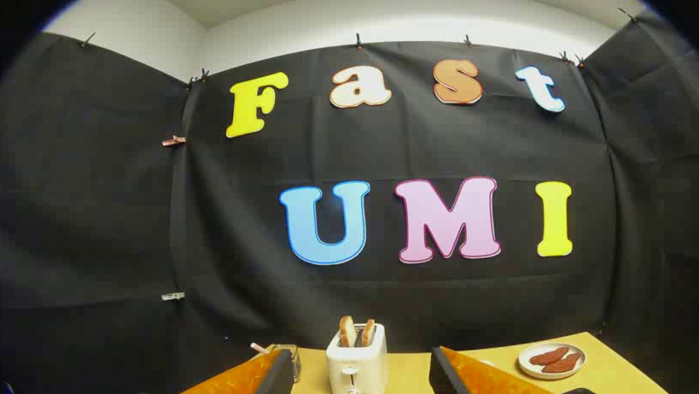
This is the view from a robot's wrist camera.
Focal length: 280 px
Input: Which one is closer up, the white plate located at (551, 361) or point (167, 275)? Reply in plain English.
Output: The white plate located at (551, 361).
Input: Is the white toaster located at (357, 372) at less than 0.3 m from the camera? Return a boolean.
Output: false
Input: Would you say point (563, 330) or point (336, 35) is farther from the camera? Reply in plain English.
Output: Point (336, 35) is the farther one.
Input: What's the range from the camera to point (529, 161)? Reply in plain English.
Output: Roughly 0.901 m from the viewpoint.
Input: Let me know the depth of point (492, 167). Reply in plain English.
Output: Depth: 0.912 m.
